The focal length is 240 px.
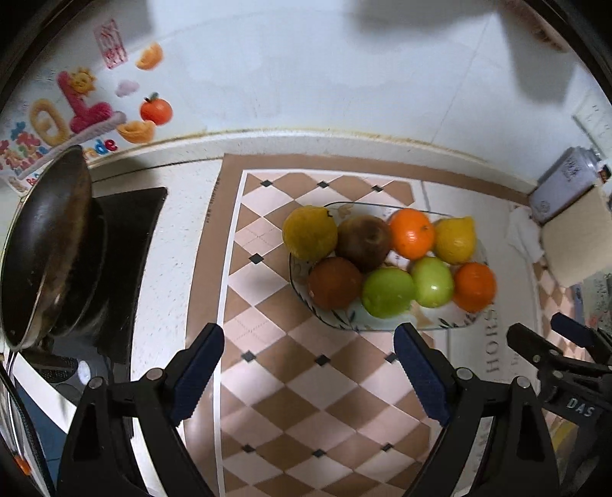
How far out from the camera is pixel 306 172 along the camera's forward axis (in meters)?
0.34

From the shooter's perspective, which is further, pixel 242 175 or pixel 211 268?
pixel 242 175

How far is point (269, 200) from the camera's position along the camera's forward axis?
1.057 ft

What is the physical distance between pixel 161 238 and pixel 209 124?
19.1cm

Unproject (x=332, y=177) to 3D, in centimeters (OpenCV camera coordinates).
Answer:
(3.8, -12.3, 33.9)

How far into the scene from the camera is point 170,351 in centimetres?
24.2

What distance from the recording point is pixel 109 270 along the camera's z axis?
271 mm

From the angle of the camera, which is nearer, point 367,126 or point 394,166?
point 367,126

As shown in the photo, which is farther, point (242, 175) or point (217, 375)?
point (242, 175)

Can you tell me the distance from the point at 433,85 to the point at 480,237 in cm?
24.9

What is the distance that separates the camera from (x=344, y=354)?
9.83 inches

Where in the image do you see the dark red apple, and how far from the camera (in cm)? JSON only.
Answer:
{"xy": [363, 241], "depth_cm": 23.2}

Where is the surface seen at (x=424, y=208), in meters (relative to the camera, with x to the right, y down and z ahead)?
(0.181, -0.079, 0.326)

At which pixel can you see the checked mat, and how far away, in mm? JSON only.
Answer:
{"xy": [268, 382], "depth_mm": 236}

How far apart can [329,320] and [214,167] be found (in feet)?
0.99

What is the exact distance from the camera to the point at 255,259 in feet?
0.95

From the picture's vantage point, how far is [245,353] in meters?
0.25

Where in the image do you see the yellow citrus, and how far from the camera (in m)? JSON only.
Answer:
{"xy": [310, 233], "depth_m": 0.219}

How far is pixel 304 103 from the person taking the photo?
276 millimetres

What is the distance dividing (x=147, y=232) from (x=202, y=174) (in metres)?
0.13
